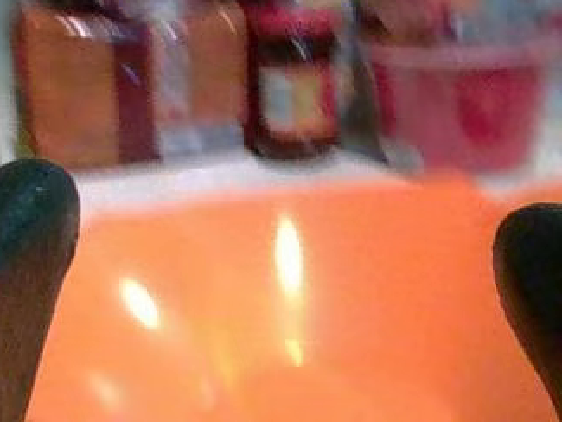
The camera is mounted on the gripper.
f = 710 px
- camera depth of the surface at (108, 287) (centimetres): 24.3
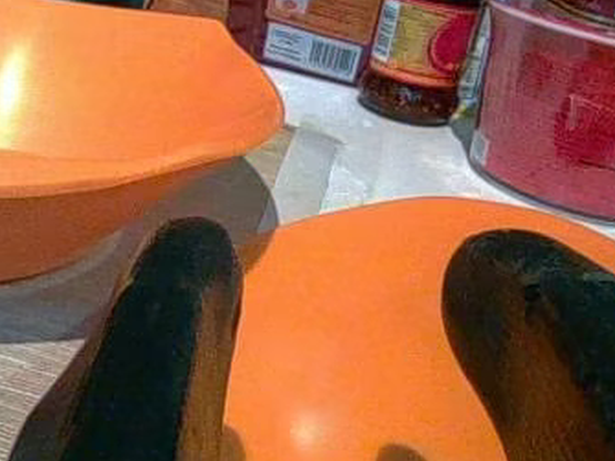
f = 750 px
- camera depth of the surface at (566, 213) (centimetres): 34.9
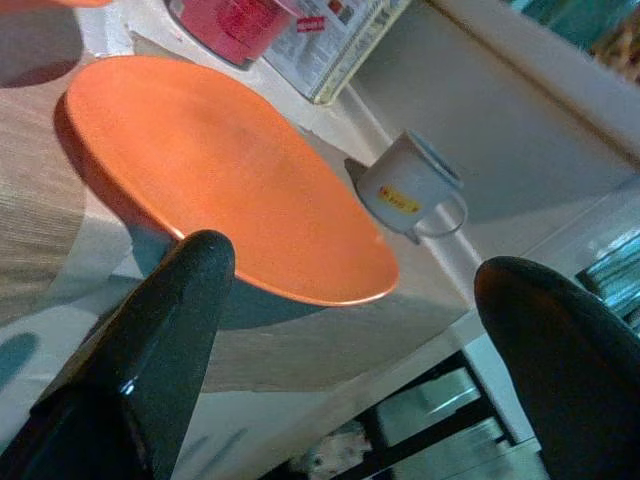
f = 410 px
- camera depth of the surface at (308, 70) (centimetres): 53.5
